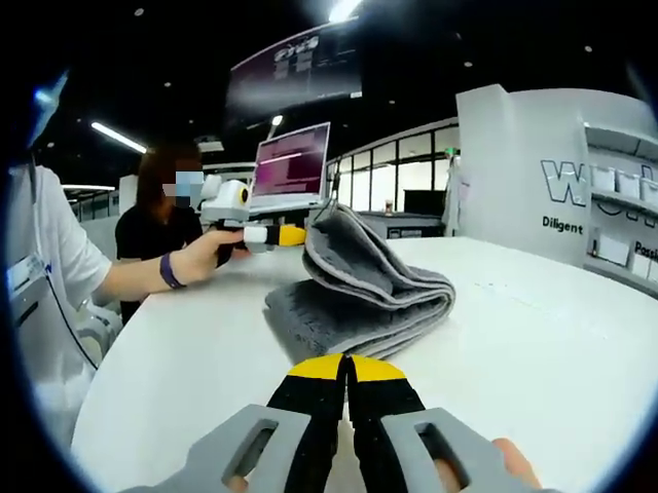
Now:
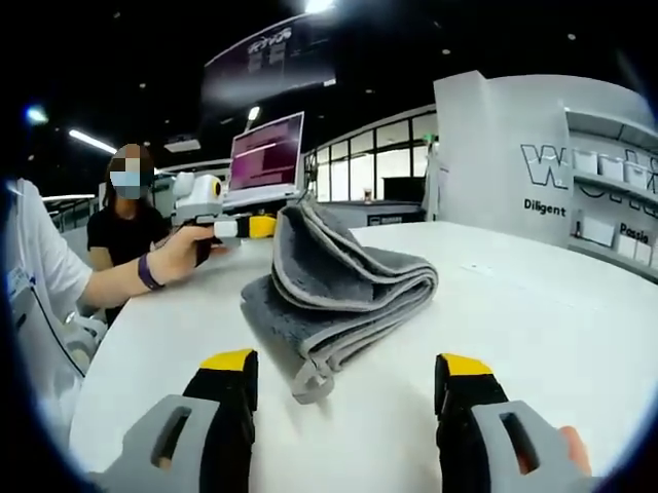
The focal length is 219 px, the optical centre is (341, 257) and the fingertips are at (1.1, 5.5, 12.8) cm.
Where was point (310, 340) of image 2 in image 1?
[334, 349]
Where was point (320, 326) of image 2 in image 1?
[343, 336]
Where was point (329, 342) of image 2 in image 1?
[350, 352]
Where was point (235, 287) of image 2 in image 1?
[256, 292]
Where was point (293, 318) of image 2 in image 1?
[318, 327]
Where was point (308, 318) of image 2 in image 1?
[333, 328]
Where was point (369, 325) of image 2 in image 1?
[388, 337]
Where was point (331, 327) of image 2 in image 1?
[354, 337]
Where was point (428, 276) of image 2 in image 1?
[445, 292]
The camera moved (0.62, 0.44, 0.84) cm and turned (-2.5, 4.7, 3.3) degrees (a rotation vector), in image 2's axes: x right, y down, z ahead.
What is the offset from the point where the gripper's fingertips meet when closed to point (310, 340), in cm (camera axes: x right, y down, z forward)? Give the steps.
Same point in image 1: (334, 349)
Lens distortion: small
Without the rotation = (334, 349) rotated by (2.5, -4.7, -3.3) degrees = (321, 339)
Shift in x = 321 - 310 = 11 px
Pixels from centre = 321 - 341 = -20 px
Depth = (focal length * move right - pixels from centre * move ahead) / shift = (219 * 0.62 - (-20) * 0.84) / 11 = (135.78 - (-16.8)) / 11 = 152.58 / 11 = 13.9 cm
Right of the camera ~ -2.1 cm
Down from the camera ~ 5.7 cm
Offset = (right, down, depth) - fingertips = (-2.1, 5.7, 13.9) - (1.1, 5.5, 12.8) = (-3.2, 0.2, 1.1) cm
Between the fingers? maybe
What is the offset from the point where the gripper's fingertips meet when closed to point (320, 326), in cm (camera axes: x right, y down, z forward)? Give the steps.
Same point in image 1: (343, 336)
Lens distortion: small
Without the rotation = (343, 336) rotated by (2.5, -4.7, -3.3) degrees = (329, 326)
Shift in x = 329 - 320 = 9 px, too small to triangulate
Depth ~ 15.6 cm
Right of the camera ~ -1.6 cm
Down from the camera ~ 5.1 cm
Offset = (right, down, depth) - fingertips = (-1.6, 5.1, 15.6) - (1.1, 5.5, 12.8) = (-2.7, -0.4, 2.8) cm
Between the fingers? no
